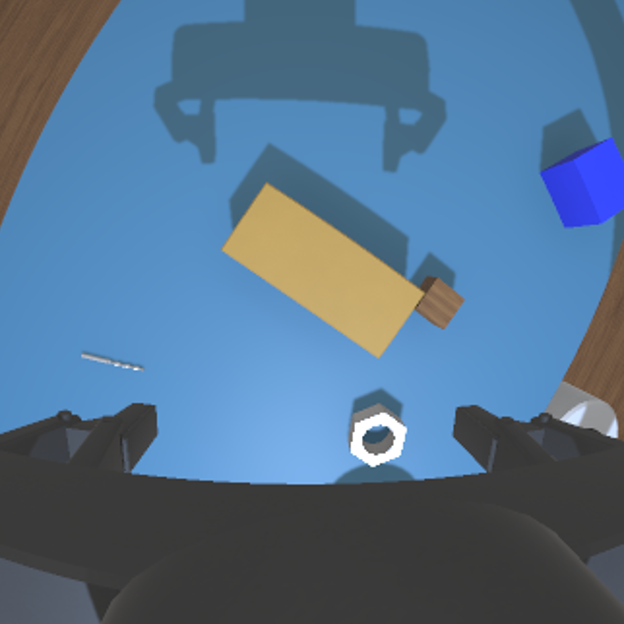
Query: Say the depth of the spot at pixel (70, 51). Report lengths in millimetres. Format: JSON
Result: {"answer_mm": 1120}
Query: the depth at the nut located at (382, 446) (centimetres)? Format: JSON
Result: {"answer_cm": 30.2}
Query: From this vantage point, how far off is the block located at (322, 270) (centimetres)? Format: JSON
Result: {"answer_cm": 24.2}
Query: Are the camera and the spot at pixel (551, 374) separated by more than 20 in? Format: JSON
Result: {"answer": false}
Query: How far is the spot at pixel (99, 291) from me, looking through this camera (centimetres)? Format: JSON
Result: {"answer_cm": 29.3}
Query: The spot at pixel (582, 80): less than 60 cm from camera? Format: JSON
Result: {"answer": true}
